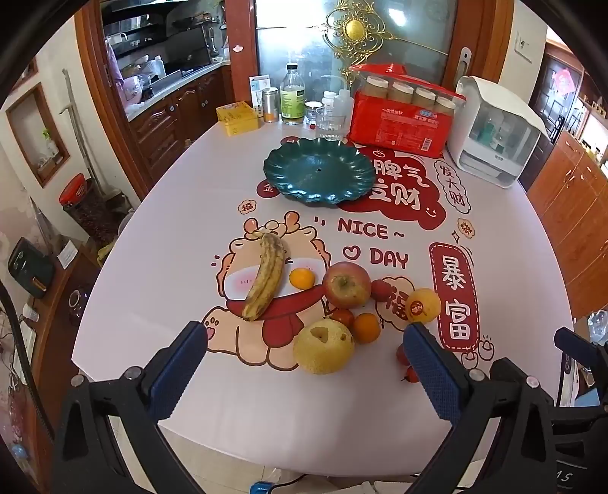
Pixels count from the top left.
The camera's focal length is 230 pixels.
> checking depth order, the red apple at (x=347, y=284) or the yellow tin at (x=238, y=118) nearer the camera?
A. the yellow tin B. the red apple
B
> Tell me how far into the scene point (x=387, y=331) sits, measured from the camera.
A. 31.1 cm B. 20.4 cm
A
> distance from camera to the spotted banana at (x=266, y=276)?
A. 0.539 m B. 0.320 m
B
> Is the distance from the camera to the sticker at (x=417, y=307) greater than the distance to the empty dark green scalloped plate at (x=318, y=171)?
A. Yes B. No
B
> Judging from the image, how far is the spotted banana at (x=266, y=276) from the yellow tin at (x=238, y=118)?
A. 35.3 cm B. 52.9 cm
B
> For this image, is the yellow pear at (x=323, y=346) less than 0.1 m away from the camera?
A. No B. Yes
A
